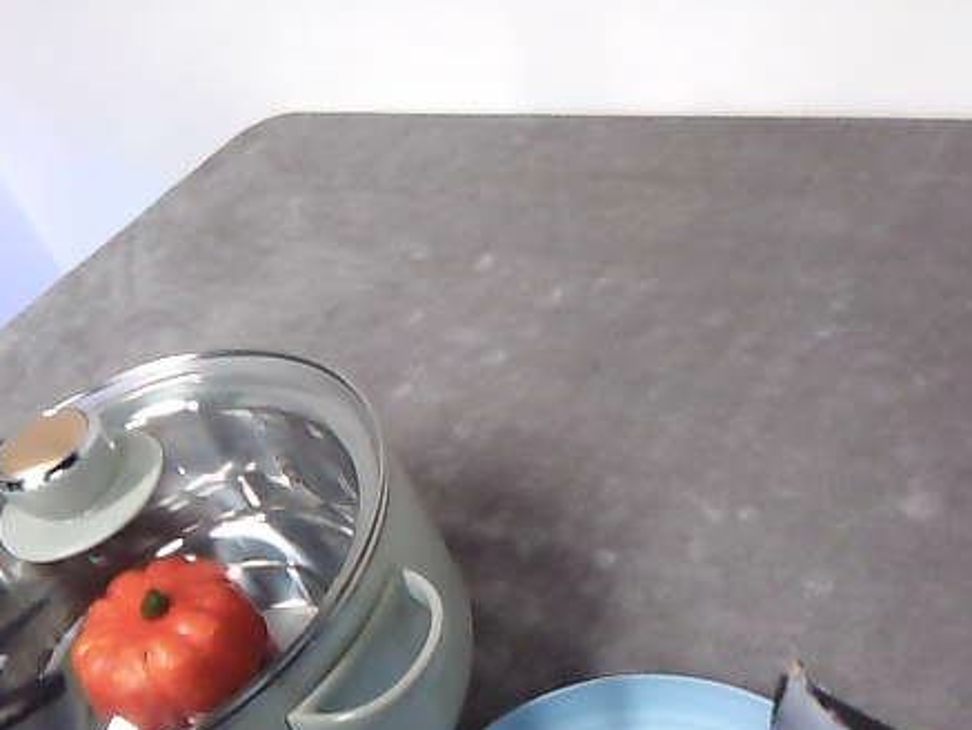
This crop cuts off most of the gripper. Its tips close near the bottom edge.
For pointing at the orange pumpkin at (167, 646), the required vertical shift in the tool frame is down.
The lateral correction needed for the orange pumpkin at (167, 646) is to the left.
